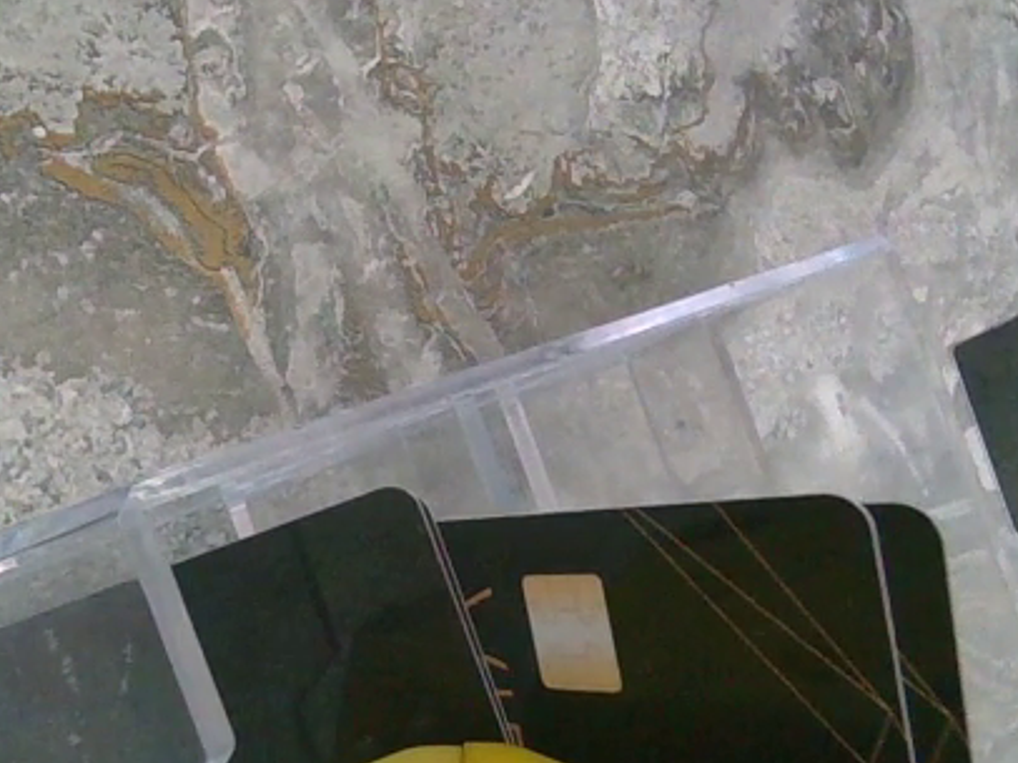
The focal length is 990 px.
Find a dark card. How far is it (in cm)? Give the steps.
Location: (329, 621)
Endpoints: (214, 678), (463, 608)
Span in pixels = √((463 - 214)² + (678 - 608)²) = 259 px
Actual span ≈ 2.5 cm
Depth = focal length · actual span / span in pixels = 990 · 2.5 / 259 = 9.6 cm
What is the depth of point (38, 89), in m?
0.13
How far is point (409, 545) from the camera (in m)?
0.09
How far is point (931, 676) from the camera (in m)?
0.07
